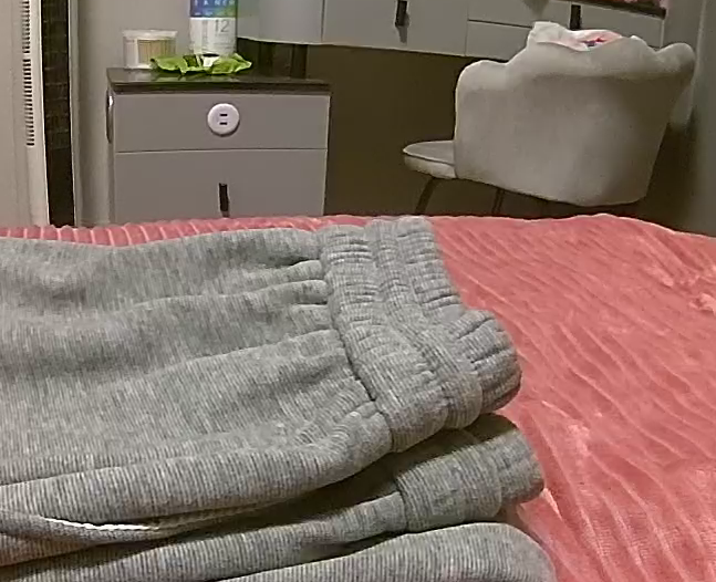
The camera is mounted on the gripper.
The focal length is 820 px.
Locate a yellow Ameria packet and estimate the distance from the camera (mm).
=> yellow Ameria packet not found
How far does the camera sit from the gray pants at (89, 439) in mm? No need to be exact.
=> ~252 millimetres
